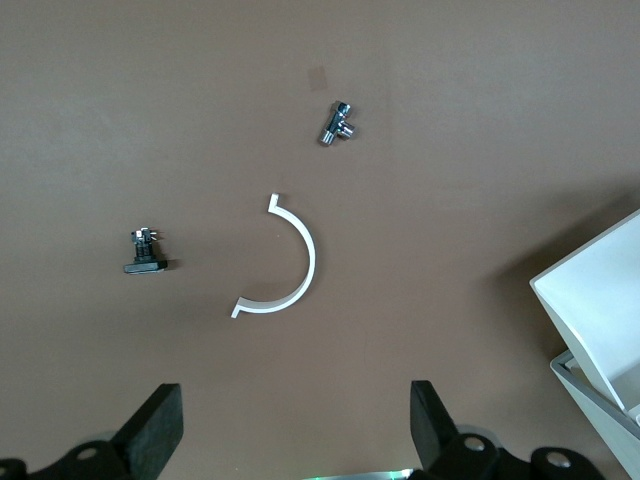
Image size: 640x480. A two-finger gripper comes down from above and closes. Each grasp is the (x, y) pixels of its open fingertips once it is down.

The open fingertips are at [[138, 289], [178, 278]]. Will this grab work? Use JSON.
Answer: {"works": false, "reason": "misses"}

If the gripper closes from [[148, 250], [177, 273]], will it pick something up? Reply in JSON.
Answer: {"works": false, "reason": "finger_hits_object"}

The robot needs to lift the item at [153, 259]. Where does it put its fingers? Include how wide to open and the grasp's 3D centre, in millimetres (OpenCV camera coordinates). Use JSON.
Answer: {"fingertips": [[131, 227], [153, 274]], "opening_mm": 75, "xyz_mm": [-266, 11, 569]}

